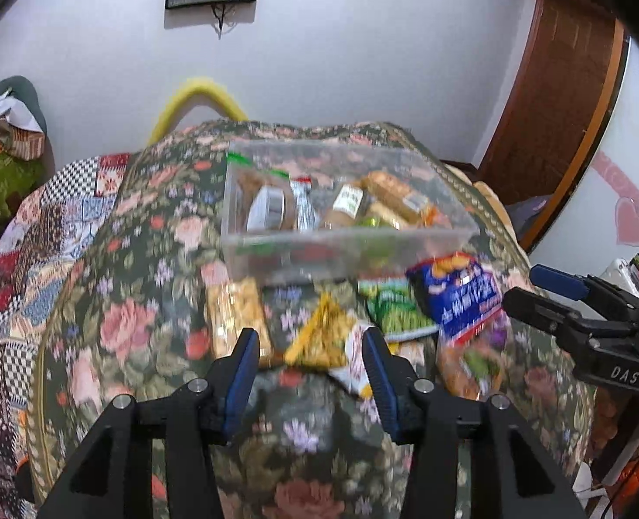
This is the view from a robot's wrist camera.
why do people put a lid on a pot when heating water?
a lid traps heat and steam so the water boils faster.
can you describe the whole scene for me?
a clear plastic box with a few packaged items in it sits on a dark cloth printed with pink flowers, and more colorful packets lie in front of it. black gripper jaws with blue tips reach in from the bottom and the right. behind are a pale wall, a curved yellow piece and a brown wooden door.
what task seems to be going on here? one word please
sorting
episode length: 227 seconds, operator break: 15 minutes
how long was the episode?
227 seconds
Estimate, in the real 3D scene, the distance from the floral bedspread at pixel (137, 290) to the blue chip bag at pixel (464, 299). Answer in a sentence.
The actual distance between the floral bedspread at pixel (137, 290) and the blue chip bag at pixel (464, 299) is close to 31.5 cm.
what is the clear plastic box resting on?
the clear plastic box is resting on a dark floral cloth.
